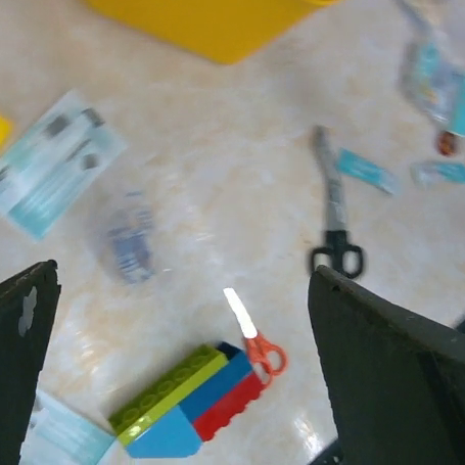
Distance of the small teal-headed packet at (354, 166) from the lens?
From the viewpoint of this photo, the small teal-headed packet at (354, 166) is 42.3 cm away.
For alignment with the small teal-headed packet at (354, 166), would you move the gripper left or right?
Relative to my fingers, the small teal-headed packet at (354, 166) is on my right.
